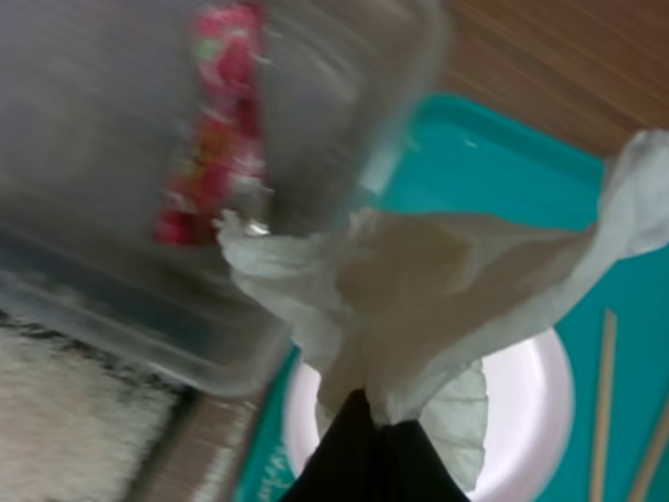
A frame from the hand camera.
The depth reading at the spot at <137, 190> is 27.3 centimeters.
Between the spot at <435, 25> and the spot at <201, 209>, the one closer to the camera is the spot at <201, 209>.
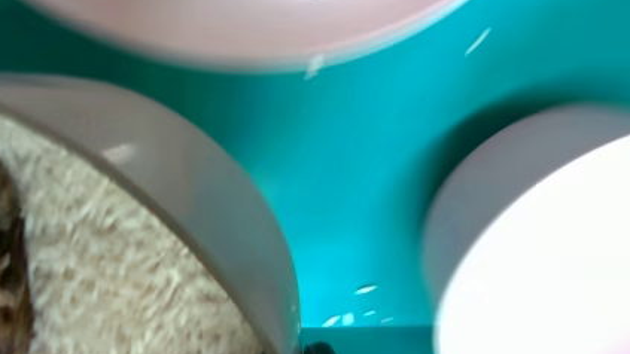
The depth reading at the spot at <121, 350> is 12.0 centimeters.
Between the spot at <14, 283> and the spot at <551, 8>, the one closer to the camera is the spot at <14, 283>.
